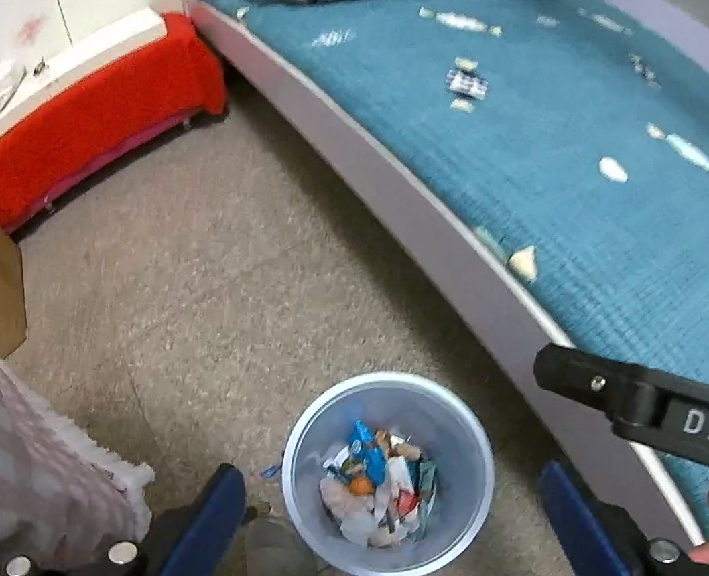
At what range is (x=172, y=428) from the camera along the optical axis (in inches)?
27.96

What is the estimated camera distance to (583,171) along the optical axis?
45.3 centimetres

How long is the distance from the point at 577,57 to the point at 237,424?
99.5 centimetres

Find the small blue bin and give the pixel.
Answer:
(315, 444)

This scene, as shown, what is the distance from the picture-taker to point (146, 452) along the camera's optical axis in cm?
68.5

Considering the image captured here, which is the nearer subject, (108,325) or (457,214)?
(457,214)

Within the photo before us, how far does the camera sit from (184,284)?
87.8cm

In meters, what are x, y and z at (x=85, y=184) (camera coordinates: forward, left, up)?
(1.085, 0.855, 0.363)

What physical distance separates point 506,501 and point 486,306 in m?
0.418

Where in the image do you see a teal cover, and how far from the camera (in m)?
[556, 129], 0.502 m

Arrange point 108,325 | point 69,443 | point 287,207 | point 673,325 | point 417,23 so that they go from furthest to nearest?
1. point 287,207
2. point 108,325
3. point 417,23
4. point 673,325
5. point 69,443

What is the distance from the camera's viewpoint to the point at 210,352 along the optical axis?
0.792 metres

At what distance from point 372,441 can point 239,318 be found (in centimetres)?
39.3

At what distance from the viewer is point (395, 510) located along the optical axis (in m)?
0.569

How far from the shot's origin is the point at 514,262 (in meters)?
0.391

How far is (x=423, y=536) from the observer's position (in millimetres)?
531

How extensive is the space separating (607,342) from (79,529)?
1.419 ft

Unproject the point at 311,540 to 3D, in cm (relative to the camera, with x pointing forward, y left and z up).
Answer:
(38.8, 5.3, -27.2)

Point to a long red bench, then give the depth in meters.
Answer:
(94, 109), 0.877 meters
